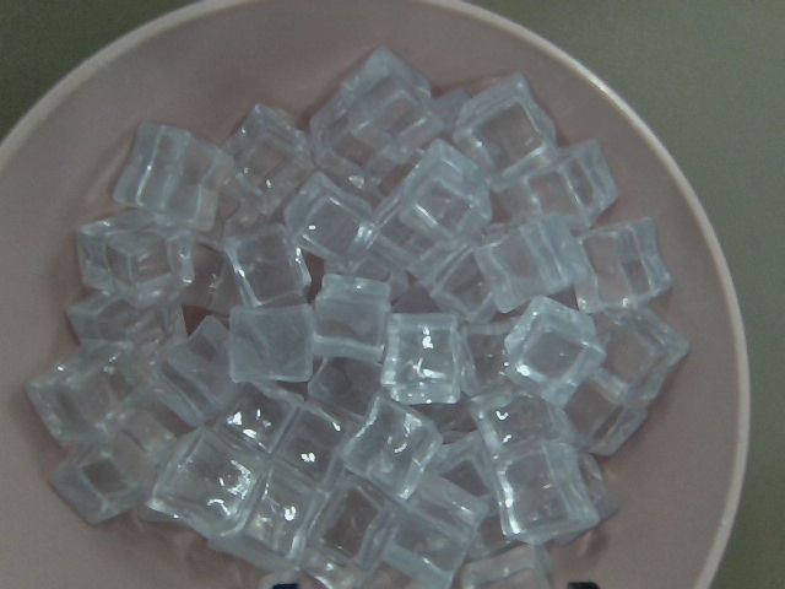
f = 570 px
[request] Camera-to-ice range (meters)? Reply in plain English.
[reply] I'd estimate 0.182 m.
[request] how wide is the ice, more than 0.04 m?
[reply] no
